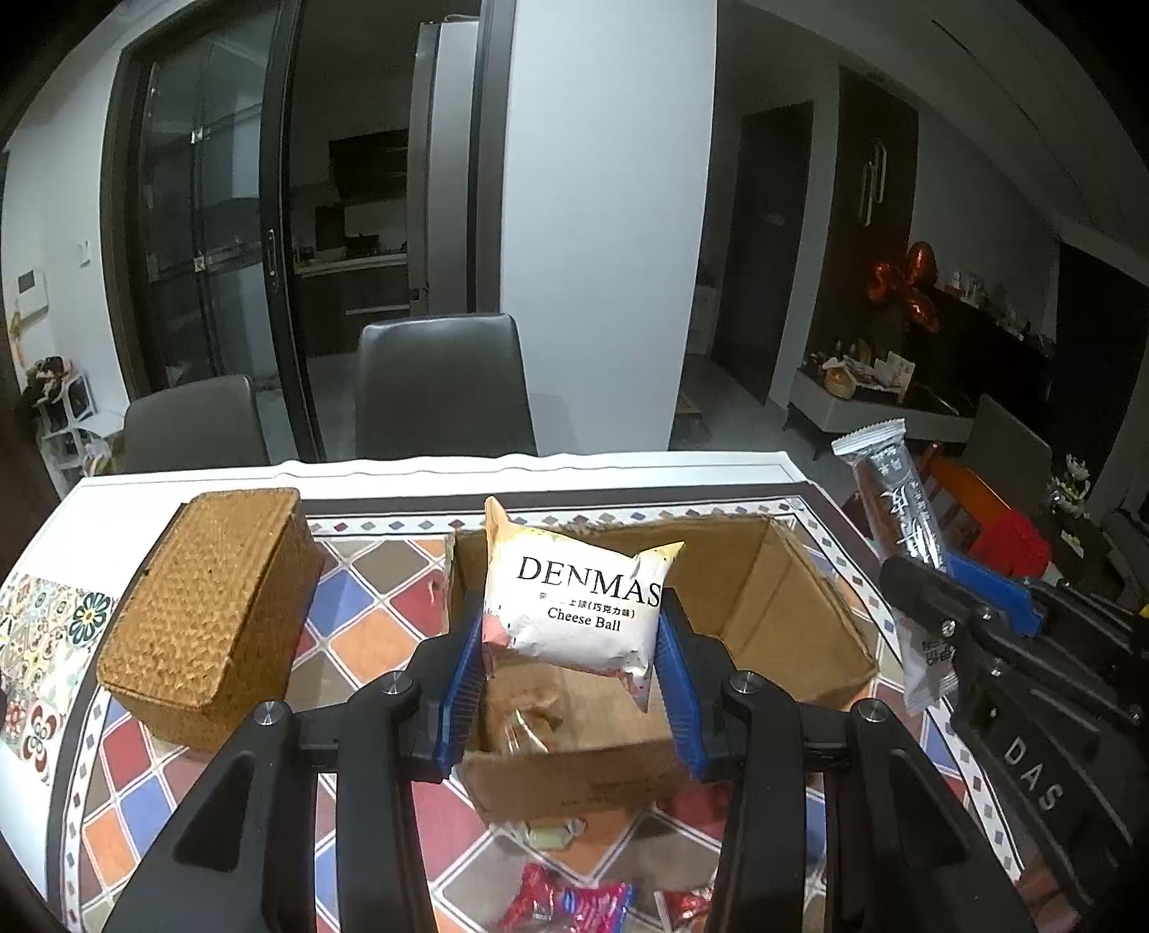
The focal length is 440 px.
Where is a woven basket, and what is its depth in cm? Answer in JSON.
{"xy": [237, 649], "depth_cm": 23.7}
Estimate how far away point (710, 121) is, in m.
0.912
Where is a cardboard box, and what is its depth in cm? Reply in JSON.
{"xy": [747, 584], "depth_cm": 33.4}
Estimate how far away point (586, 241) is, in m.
1.120
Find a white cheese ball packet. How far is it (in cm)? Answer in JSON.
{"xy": [564, 601], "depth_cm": 9.9}
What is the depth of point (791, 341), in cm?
233.5
